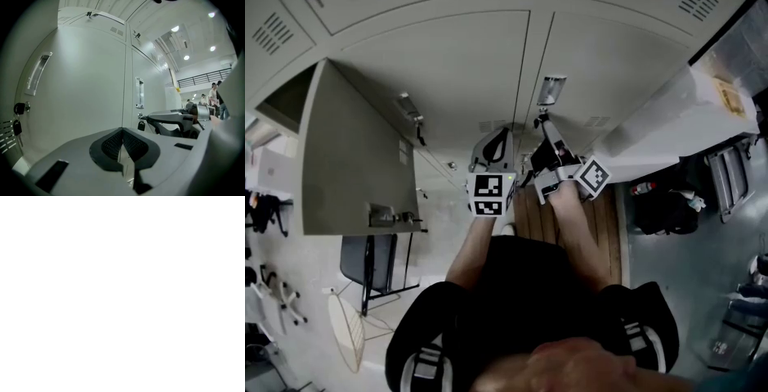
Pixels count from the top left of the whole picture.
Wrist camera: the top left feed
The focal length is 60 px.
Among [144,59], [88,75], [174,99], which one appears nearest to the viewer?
[88,75]

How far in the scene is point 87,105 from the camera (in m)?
0.104

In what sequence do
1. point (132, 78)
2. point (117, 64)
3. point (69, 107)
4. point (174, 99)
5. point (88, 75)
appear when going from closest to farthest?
point (69, 107)
point (88, 75)
point (117, 64)
point (132, 78)
point (174, 99)

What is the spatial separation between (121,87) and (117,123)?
0.093 metres

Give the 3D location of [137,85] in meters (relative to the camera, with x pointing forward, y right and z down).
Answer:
(0.186, 0.052, -0.046)

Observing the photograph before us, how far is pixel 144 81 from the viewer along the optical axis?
212mm

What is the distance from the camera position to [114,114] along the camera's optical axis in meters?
0.132

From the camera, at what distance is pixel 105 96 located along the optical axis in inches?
4.95

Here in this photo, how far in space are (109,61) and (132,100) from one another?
127mm

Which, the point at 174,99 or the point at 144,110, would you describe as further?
the point at 174,99

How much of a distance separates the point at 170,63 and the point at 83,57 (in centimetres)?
593.1

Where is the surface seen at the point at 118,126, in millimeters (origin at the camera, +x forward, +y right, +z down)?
(134, -7, 67)

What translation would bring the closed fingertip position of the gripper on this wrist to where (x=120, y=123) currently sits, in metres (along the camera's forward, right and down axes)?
(0.028, -0.010, 0.008)

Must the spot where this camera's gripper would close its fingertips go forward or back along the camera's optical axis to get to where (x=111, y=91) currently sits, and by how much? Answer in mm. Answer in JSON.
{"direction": "forward", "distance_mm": 26}

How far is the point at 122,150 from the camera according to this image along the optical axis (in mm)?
129

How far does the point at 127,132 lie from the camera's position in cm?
8.9

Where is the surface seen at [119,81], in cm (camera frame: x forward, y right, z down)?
(15.1, -0.5, -4.7)

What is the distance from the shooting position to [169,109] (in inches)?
12.72

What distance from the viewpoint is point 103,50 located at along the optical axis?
0.444 ft

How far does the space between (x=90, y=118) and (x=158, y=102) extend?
0.296 metres

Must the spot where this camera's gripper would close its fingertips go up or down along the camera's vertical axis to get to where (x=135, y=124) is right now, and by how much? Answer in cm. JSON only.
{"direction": "down", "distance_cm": 2.5}

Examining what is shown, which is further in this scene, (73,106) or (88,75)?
(88,75)

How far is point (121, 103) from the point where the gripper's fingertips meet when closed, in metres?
0.056

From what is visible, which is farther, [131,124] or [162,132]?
[131,124]

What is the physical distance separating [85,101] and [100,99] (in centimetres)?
3.1

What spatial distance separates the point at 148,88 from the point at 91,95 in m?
0.207

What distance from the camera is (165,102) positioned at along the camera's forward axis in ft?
1.071
